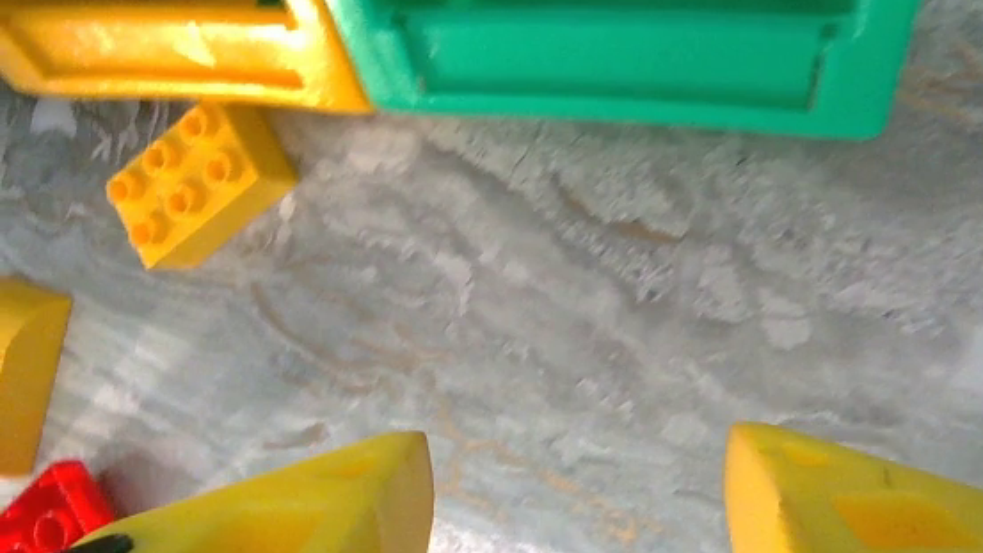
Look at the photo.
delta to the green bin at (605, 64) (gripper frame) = Right 7 mm; up 33 mm; forward 81 mm
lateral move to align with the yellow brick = Left 111 mm
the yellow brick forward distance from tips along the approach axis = 117 mm
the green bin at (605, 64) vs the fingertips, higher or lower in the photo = Higher
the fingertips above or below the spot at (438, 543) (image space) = Above
